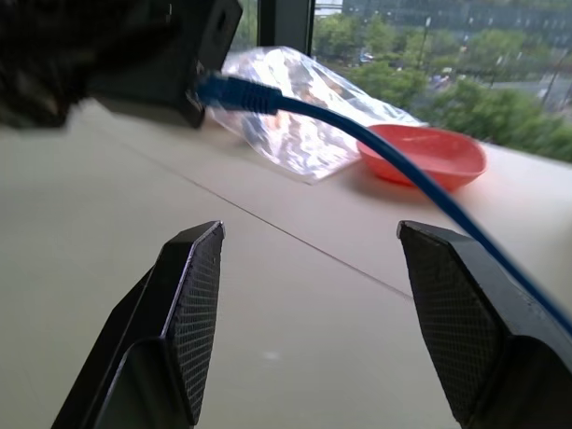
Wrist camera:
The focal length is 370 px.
[request] What's nearer the camera in this picture, the box at (163, 48) or the spot at pixel (186, 176)?
[reply] The box at (163, 48).
[request] Figure out the depth difference between the spot at pixel (61, 112) and the closer spot at pixel (143, 319)
(in inches)
[reply] 3 in.
[request] Can you tell me whether the spot at pixel (60, 100) or the spot at pixel (162, 386) is closer to the camera?
[reply] The spot at pixel (162, 386).
[request] How far does the box at (163, 48) sit from the spot at pixel (61, 112) (inches)?
[reply] 2 in.
[request] Depth of the spot at pixel (230, 31) from the viewer (inches)?
[reply] 6 in.
[request] Distance from the spot at pixel (205, 332) to the spot at pixel (60, 100) (inches)?
[reply] 4 in.
